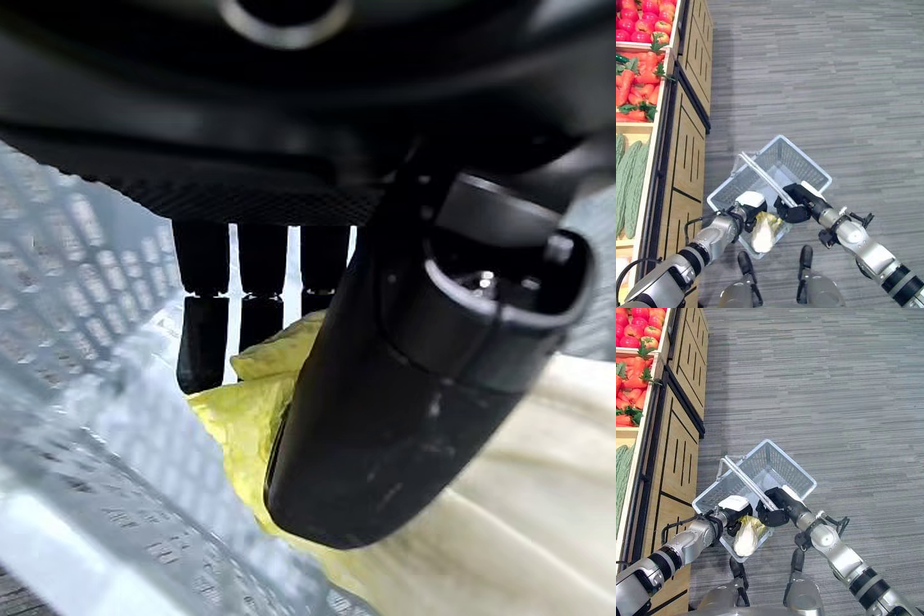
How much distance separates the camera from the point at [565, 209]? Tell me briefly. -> Close to 0.054 m.
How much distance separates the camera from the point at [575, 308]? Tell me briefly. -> Close to 0.052 m.
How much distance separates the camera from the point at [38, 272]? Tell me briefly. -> Close to 0.209 m.
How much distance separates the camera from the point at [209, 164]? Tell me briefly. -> Close to 0.060 m.
